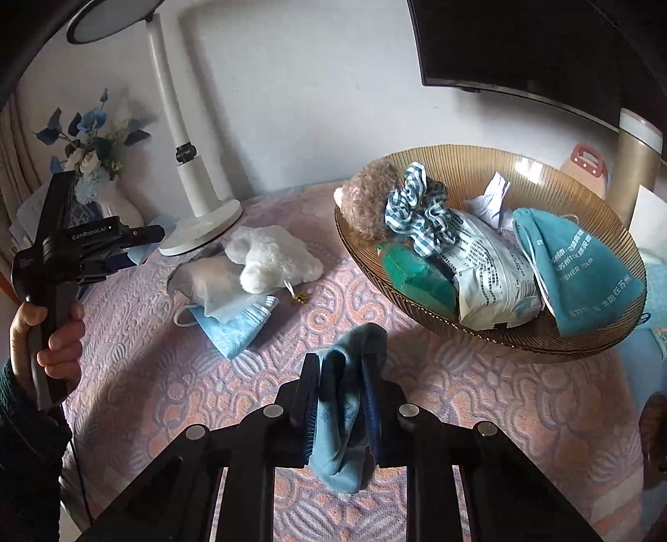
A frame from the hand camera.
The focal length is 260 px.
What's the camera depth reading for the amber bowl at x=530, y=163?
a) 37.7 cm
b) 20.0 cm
b
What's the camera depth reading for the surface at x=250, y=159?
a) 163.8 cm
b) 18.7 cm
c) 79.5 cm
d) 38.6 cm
d
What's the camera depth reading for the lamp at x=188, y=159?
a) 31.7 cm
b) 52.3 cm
a
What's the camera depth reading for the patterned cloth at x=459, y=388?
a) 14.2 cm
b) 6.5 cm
a
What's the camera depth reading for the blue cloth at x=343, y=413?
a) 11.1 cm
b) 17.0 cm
a
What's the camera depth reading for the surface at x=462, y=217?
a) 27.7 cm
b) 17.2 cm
b
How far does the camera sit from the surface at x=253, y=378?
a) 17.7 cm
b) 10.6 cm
a
